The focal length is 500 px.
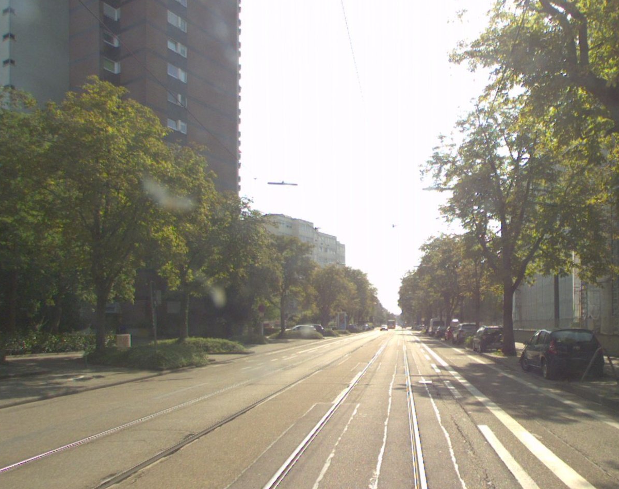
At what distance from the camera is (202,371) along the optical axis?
19.0 m

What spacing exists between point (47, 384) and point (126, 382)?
2013 millimetres

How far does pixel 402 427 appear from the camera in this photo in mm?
6950

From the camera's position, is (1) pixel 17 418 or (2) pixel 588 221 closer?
(1) pixel 17 418

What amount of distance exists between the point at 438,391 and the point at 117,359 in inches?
534

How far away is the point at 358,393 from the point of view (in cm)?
1081

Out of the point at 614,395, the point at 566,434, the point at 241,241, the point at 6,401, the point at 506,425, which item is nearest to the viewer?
the point at 566,434

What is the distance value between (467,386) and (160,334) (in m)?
41.0

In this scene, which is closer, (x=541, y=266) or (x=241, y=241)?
(x=541, y=266)

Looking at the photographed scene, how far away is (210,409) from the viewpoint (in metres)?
9.55

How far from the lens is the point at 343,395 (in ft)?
34.1

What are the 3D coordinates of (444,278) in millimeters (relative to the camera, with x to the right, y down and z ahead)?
(12138, 2894, 43011)

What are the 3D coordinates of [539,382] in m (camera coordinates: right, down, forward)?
(6.38, 3.72, 12.67)

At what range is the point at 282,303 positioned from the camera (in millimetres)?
52446

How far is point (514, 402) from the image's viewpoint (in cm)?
910

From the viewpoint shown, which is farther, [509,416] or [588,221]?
[588,221]

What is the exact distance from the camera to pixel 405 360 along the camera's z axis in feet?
68.6

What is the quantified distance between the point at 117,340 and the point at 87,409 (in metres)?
22.7

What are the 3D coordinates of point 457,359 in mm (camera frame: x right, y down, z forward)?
(6710, 5044, 21299)

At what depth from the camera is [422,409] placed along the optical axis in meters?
8.52

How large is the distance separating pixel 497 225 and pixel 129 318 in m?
41.9

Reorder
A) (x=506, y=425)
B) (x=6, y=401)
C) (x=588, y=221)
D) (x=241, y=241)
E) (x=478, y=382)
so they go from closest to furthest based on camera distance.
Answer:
(x=506, y=425), (x=6, y=401), (x=478, y=382), (x=588, y=221), (x=241, y=241)

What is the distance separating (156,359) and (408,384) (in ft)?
32.9
